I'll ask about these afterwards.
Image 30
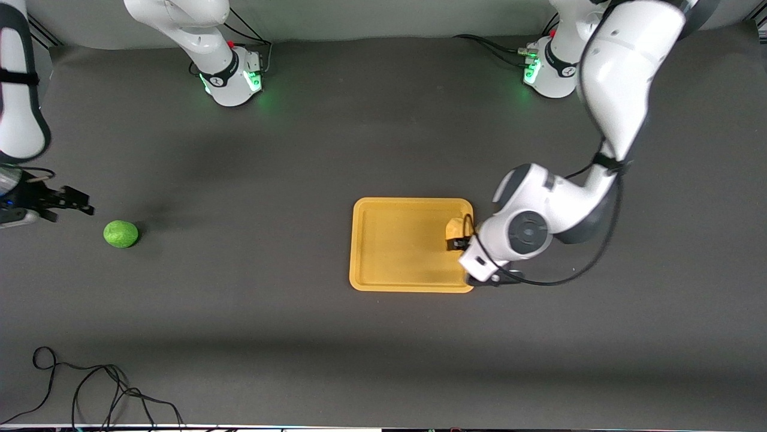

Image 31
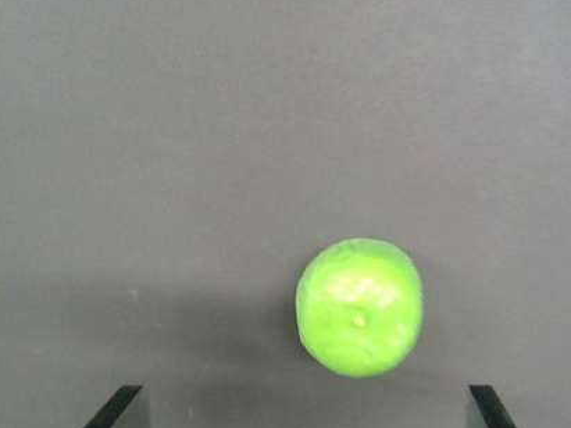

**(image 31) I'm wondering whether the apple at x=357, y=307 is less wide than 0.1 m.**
Yes.

